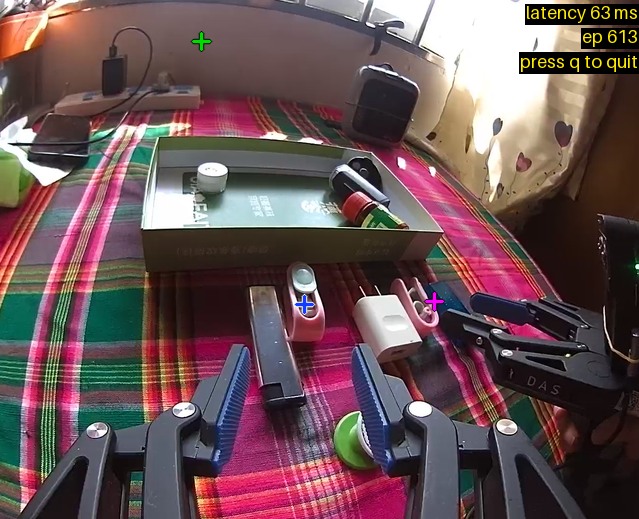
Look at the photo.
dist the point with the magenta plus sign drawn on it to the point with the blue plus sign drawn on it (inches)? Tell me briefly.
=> I get 4.4 inches.
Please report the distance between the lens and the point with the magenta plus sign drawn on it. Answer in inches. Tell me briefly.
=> Maybe 8.8 inches.
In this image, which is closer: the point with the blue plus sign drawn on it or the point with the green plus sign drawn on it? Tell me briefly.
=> Should be the point with the blue plus sign drawn on it.
